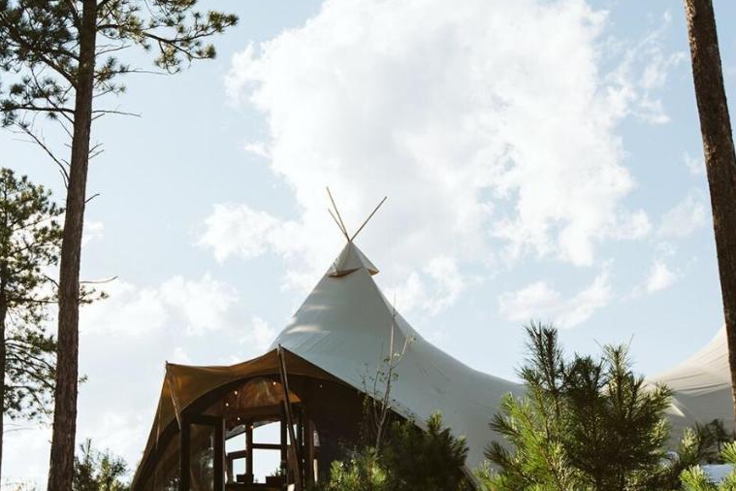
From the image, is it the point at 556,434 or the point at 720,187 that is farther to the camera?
the point at 720,187

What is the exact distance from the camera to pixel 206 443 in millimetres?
15441

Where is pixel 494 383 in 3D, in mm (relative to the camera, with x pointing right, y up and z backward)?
(2251, -2496, -16184)

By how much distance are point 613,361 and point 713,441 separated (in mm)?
655

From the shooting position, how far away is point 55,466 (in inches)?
411

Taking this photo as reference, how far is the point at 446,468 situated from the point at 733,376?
7.58 ft

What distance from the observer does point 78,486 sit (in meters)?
15.9

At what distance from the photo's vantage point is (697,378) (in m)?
16.6

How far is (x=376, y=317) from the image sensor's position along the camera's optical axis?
16.0 m

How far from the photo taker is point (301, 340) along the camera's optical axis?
15.1 metres

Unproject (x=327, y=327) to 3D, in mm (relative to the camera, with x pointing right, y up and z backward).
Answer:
(-760, -1473, -15672)

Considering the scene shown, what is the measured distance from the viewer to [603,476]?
330 cm

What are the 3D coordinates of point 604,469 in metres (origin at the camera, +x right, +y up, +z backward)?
(0.85, -0.81, -3.31)

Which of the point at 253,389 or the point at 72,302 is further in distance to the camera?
the point at 253,389

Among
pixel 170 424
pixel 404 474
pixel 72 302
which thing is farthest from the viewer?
pixel 170 424

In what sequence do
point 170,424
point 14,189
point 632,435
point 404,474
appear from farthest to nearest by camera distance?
point 14,189 > point 170,424 > point 404,474 > point 632,435

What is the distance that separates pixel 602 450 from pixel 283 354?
10.2 m

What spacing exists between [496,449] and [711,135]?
16.0 feet

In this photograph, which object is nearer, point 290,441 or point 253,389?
point 290,441

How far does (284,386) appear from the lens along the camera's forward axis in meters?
12.5

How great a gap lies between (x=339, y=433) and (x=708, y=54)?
8834mm

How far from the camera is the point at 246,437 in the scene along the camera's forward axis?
51.5 ft

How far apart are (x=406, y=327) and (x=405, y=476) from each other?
31.4 feet
